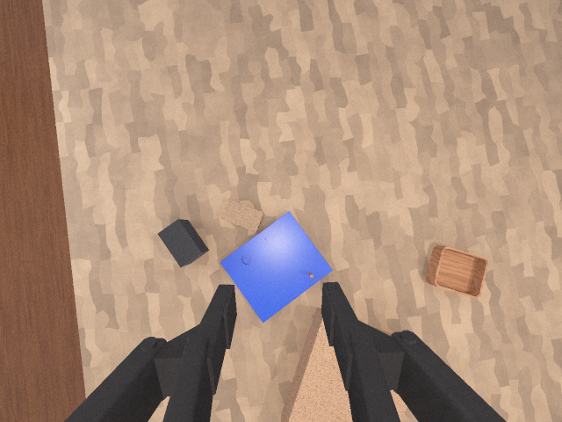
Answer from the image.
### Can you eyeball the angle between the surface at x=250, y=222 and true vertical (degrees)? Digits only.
90

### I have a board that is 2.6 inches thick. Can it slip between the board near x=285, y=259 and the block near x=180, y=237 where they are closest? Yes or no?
no

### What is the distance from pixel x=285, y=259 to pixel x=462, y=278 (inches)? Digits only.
13.9

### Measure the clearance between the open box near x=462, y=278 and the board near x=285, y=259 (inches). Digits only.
7.4

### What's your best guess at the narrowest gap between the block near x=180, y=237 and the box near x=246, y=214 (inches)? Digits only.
2.3

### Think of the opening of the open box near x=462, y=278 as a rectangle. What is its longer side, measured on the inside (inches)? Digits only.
3.3

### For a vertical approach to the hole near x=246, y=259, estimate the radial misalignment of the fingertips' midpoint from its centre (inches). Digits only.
2.6

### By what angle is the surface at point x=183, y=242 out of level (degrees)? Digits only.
0

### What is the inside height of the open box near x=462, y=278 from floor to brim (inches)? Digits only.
1.0

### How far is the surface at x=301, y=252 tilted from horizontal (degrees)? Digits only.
0

